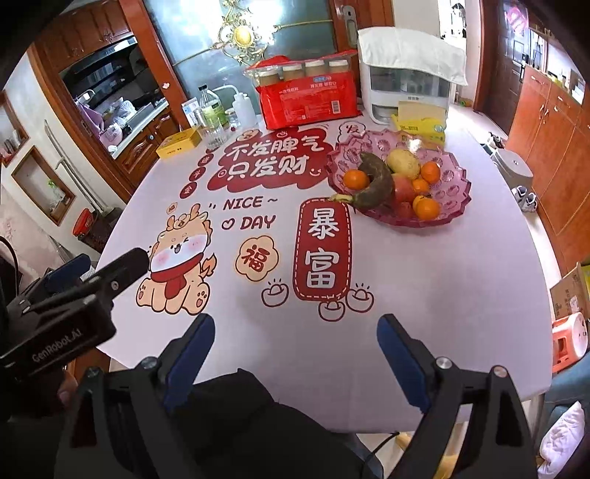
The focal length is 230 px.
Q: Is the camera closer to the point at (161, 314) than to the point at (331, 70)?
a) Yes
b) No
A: a) Yes
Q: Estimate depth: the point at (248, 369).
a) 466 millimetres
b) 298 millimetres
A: b) 298 millimetres
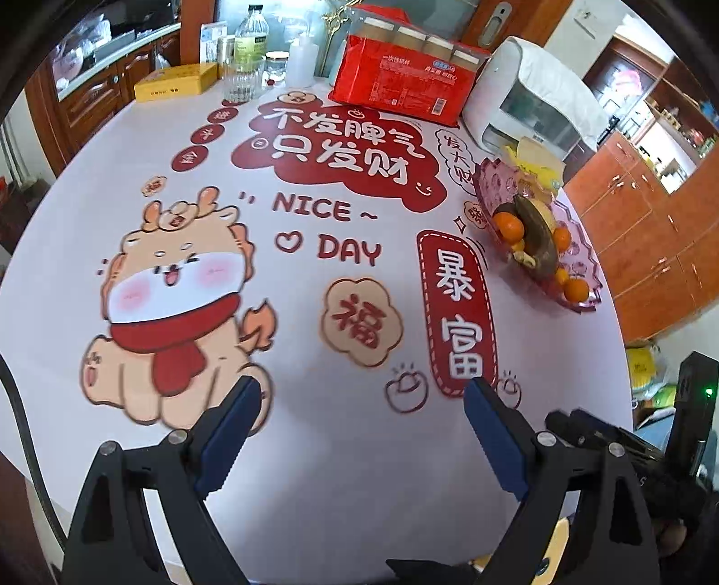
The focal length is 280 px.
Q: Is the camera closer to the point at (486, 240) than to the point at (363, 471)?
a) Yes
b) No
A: b) No
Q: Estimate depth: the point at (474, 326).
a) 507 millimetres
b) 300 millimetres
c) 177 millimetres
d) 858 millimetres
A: b) 300 millimetres
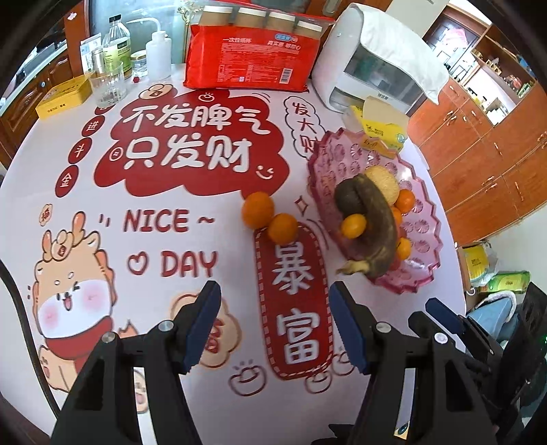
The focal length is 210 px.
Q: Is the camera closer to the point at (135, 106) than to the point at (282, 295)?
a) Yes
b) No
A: b) No
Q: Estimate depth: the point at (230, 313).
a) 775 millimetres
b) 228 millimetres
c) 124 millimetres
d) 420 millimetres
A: b) 228 millimetres
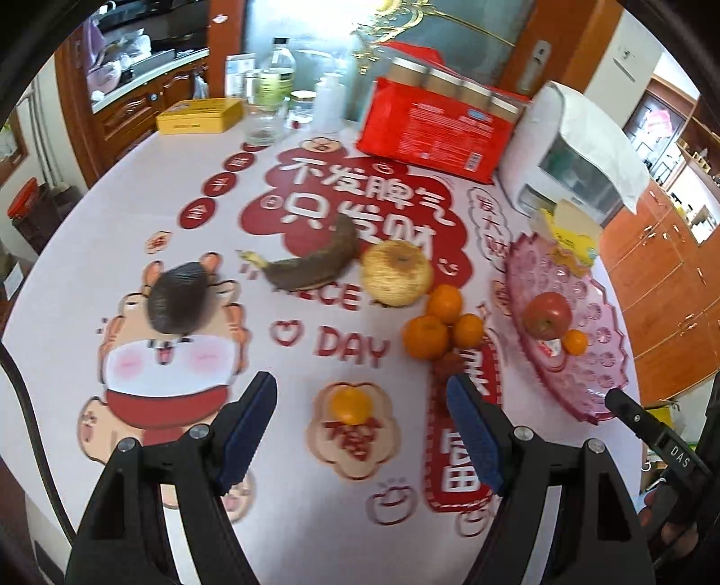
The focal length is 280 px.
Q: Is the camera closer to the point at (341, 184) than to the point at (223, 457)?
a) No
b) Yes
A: a) No
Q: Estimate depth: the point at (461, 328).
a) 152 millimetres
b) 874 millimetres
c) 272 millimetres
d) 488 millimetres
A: c) 272 millimetres
